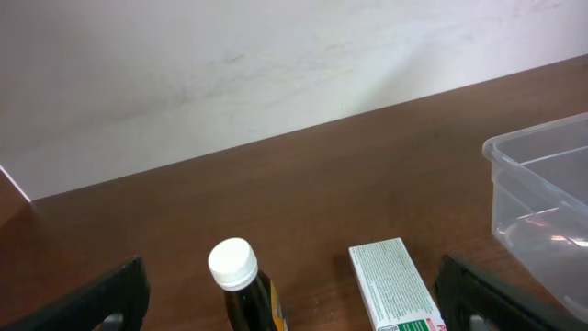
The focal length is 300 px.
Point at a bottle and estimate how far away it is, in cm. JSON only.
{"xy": [254, 308], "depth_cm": 18.6}
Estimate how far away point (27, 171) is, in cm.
63.4
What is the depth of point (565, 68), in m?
0.596
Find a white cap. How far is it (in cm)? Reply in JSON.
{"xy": [231, 257], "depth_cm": 17.3}
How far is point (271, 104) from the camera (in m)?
0.616
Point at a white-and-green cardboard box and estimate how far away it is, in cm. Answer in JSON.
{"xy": [401, 307], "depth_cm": 22.9}
